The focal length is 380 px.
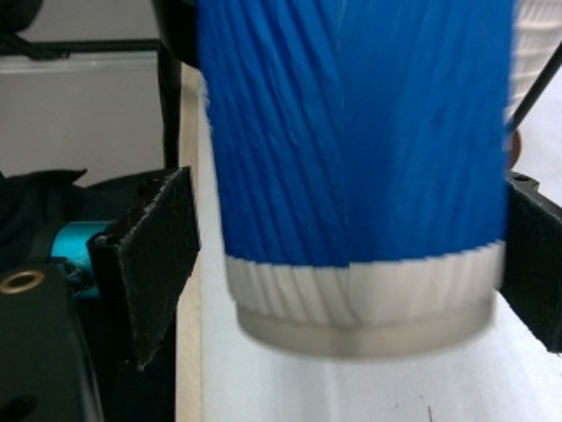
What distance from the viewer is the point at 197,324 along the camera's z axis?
21.7 cm

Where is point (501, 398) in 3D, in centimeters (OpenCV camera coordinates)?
(11.4, 9.7, 19.1)

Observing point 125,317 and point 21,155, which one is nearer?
point 125,317

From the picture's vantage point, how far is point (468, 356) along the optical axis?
203mm

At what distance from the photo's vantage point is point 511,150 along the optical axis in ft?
0.881

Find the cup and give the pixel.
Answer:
(352,132)

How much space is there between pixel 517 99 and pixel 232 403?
227mm

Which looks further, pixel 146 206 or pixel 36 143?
pixel 36 143

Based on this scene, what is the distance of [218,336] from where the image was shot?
8.38 inches

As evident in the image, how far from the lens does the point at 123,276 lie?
71 millimetres

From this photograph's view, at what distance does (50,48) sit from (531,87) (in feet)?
5.333

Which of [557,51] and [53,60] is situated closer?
[557,51]

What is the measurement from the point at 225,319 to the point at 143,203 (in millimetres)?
146

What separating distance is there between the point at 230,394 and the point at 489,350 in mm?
142

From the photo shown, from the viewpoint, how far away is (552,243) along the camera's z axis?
0.075m

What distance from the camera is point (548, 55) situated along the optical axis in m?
0.189

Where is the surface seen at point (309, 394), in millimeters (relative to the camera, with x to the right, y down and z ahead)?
(15, 94, 195)

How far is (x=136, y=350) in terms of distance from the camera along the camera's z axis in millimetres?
75
